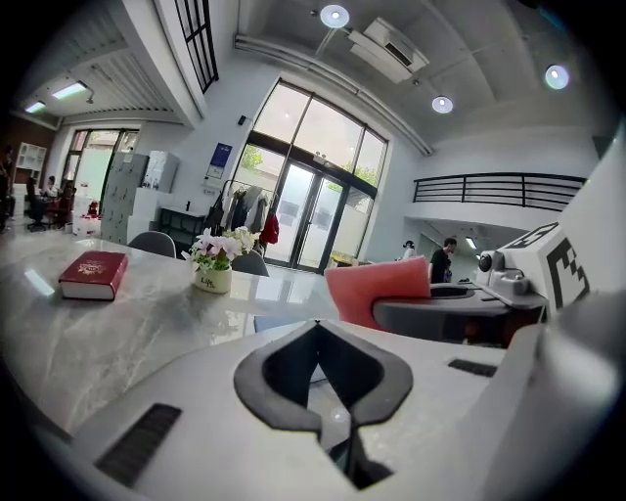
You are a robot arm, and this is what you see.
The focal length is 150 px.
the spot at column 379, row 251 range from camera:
3.9 m.
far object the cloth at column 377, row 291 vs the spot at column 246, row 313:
The spot at column 246, row 313.
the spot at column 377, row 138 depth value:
3.7 m.
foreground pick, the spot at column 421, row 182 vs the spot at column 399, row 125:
The spot at column 399, row 125.
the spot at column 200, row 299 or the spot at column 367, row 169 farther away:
The spot at column 367, row 169.
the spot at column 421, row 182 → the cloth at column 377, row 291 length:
5.5 m.
